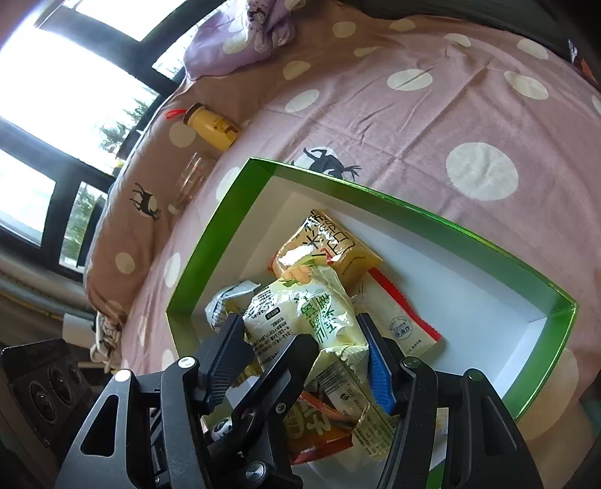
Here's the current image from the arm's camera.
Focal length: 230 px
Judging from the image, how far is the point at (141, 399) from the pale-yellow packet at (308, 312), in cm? Just about 8.5 centimeters.
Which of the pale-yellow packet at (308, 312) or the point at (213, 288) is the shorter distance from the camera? The pale-yellow packet at (308, 312) is closer to the camera.
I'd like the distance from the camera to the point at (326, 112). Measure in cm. It's roughly 28.7 centimeters from the lens.
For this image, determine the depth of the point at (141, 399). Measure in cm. 5.7 centimeters, roughly.
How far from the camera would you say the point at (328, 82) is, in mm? Roughly 322 millimeters from the viewpoint.
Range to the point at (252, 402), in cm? About 8.0 centimeters.
